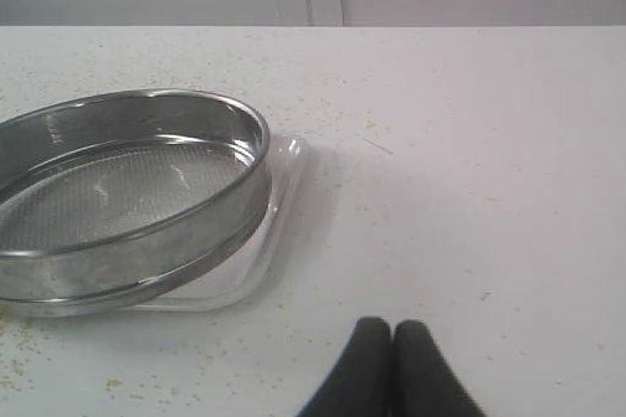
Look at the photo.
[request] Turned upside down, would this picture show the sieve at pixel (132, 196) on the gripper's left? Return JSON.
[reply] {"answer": "no"}
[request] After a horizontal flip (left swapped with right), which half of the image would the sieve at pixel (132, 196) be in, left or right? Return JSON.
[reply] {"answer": "right"}
